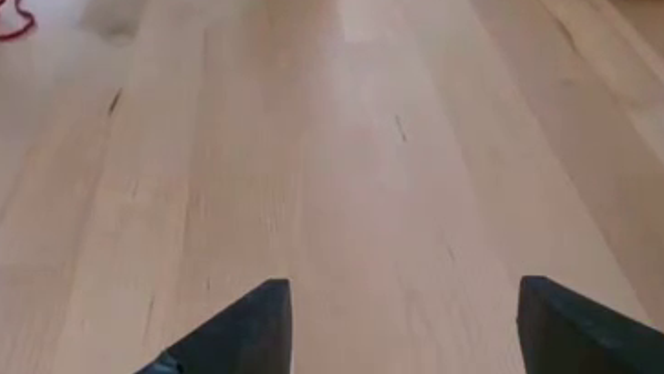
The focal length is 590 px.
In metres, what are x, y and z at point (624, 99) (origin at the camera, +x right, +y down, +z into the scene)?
(0.165, -0.049, 0.332)

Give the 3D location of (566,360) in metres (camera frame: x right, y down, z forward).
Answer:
(0.034, 0.025, 0.085)

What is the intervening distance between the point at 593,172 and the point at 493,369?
0.126 metres

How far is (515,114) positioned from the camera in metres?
0.329

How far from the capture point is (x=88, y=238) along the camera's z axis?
28.0cm

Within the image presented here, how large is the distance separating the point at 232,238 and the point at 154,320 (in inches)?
2.03

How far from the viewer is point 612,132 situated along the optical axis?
0.311 meters

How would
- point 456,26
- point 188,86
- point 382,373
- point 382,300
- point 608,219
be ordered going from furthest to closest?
point 456,26 → point 188,86 → point 608,219 → point 382,300 → point 382,373

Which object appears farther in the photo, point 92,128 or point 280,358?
point 92,128

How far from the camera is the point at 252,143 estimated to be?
325mm

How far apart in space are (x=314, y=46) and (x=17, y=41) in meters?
0.215

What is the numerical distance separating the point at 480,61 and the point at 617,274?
0.172 metres

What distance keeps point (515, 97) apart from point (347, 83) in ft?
0.323

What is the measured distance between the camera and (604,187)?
11.11 inches

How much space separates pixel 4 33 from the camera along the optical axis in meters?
0.439

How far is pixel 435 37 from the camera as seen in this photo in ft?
1.294

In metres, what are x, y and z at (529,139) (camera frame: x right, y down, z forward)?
(0.104, -0.025, 0.312)

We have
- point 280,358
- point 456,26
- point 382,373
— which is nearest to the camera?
point 280,358

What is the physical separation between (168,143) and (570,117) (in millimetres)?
220

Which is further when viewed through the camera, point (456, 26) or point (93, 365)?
point (456, 26)

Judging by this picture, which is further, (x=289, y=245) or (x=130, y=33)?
(x=130, y=33)

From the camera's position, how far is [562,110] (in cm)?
32.9

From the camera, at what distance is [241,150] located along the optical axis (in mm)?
320
